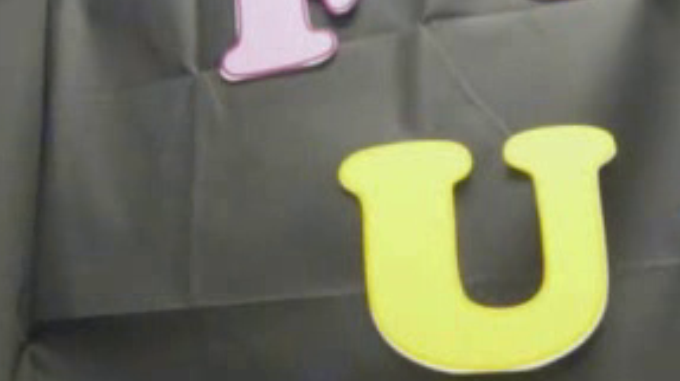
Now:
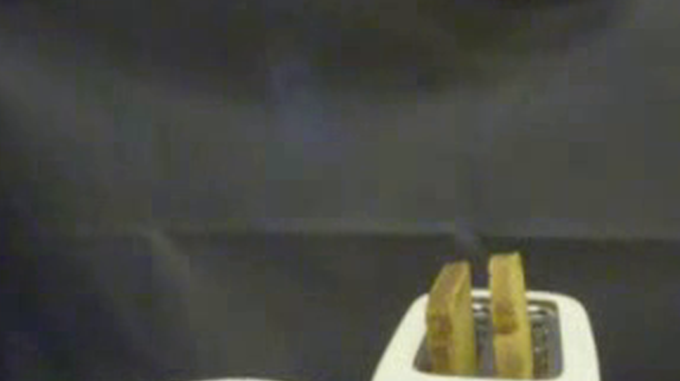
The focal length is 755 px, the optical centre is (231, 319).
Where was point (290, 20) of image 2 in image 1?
out of view
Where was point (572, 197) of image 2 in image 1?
out of view
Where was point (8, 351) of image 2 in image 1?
out of view
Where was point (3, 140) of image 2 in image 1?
out of view
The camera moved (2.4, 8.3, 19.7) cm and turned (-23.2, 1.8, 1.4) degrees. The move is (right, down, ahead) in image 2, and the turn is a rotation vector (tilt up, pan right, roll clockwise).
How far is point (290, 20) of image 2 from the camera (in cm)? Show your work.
In image 1: out of view, so can't triangulate
Depth by eye: about 74.5 cm
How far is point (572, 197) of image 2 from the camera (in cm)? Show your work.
In image 1: out of view, so can't triangulate
Depth by eye: about 68.9 cm
